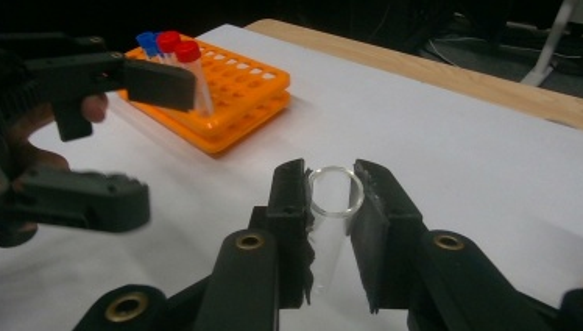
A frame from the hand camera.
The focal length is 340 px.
How far is the spot at column 499, row 24 from where the picture was taken?
1: 1.43 m
2: 2.23 m
3: 0.92 m
-> 1
The spot at column 421, row 92 closer than 0.2 m to the lens?
1: No
2: Yes
-> 1
the depth at the spot at column 382, row 27?
1: 6.81 m
2: 3.22 m
3: 0.72 m
4: 1.53 m
-> 4
Estimate the camera's range to the spot at column 418, row 7.
1: 2.37 m
2: 1.63 m
3: 3.46 m
-> 2
Camera-to-spot at column 572, row 127 range?
1: 0.12 m
2: 0.07 m
3: 0.36 m
4: 0.21 m
-> 3
